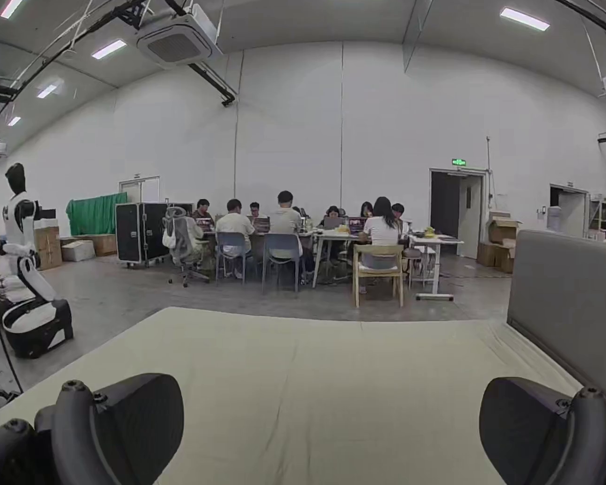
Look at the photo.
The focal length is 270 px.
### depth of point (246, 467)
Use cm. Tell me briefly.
Measured from the camera, point (246, 467) is 45.6 centimeters away.

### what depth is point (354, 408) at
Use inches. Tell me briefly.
The range from the camera to point (354, 408) is 26.2 inches.

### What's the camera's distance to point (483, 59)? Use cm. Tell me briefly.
The distance from the camera to point (483, 59) is 480.3 centimeters.

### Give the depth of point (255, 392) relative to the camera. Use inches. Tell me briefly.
Point (255, 392) is at a depth of 29.7 inches.

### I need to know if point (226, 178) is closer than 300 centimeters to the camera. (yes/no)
no

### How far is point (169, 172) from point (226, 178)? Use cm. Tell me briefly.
Point (169, 172) and point (226, 178) are 181.0 centimeters apart.

